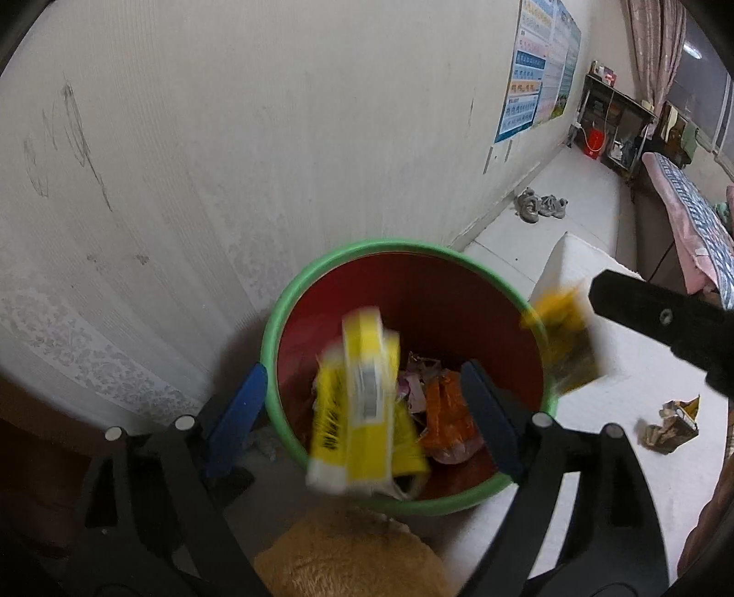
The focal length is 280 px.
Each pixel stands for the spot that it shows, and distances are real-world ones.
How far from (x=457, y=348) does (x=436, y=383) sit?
0.169ft

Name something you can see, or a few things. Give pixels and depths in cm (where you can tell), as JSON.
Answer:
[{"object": "yellow packet", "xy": [363, 400]}, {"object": "wall", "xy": [275, 138], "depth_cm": 24.4}]

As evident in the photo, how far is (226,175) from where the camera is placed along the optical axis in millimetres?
232

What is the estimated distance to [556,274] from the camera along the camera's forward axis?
1.002 feet

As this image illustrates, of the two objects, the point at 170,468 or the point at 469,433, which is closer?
the point at 170,468

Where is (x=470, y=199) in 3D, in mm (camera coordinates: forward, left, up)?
(745, -305, 260)

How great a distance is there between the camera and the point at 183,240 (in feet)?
0.770

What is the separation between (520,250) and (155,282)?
108.0cm

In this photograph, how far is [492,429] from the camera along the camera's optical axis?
3.12 inches

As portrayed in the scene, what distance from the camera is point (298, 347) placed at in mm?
252

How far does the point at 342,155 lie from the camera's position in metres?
0.324

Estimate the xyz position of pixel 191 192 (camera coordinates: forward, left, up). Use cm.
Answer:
(21.2, 16.0, 8.9)

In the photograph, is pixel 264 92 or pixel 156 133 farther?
pixel 264 92

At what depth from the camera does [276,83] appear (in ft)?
0.661

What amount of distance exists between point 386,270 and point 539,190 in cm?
135.8

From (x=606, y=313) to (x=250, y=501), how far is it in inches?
29.29

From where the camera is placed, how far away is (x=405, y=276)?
30.2 centimetres

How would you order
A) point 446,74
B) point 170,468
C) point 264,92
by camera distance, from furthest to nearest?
1. point 446,74
2. point 264,92
3. point 170,468
